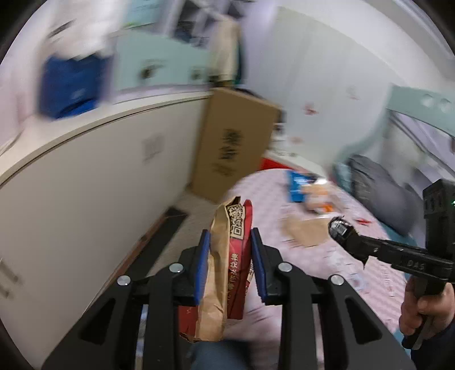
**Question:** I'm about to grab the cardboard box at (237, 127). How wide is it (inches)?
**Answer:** 16.8 inches

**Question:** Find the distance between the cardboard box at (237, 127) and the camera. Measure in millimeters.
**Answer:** 1035 millimeters

